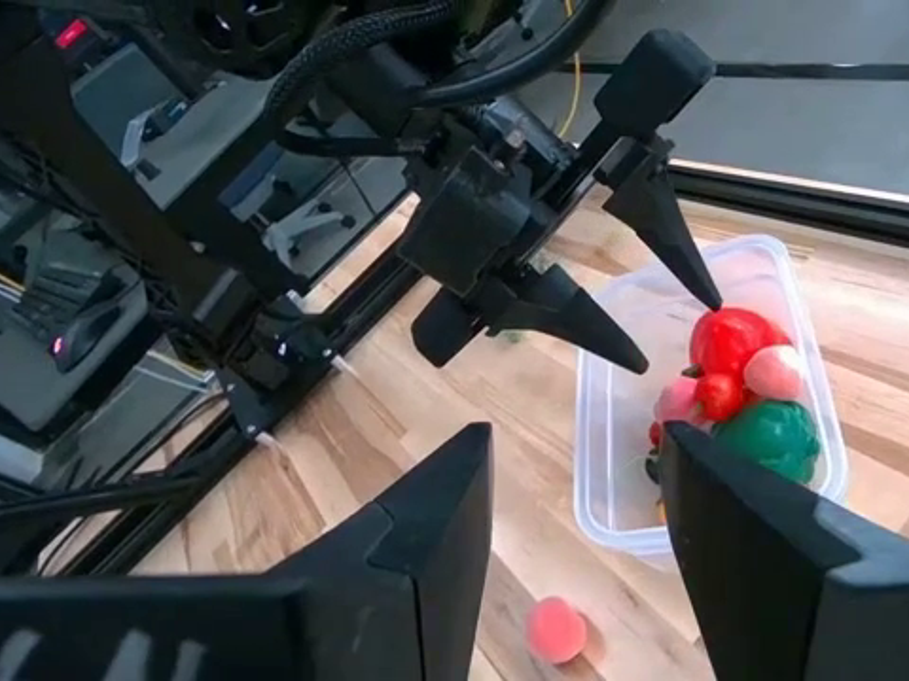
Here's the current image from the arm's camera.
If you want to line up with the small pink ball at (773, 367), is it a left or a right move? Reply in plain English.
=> right
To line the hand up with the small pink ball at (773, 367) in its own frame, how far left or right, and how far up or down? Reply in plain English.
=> Shift 11.6 cm to the right and 6.9 cm down.
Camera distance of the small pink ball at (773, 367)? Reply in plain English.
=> Roughly 31.8 cm.
